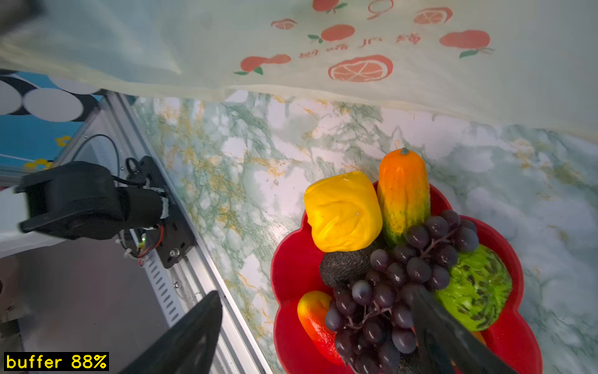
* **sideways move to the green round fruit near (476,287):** right by 12.8 centimeters
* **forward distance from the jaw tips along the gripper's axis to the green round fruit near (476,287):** 5.0 centimeters
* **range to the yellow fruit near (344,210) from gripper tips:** 9.2 centimeters
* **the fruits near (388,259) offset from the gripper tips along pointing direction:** 7.6 centimeters
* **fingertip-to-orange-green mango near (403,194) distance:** 11.8 centimeters
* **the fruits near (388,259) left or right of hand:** right
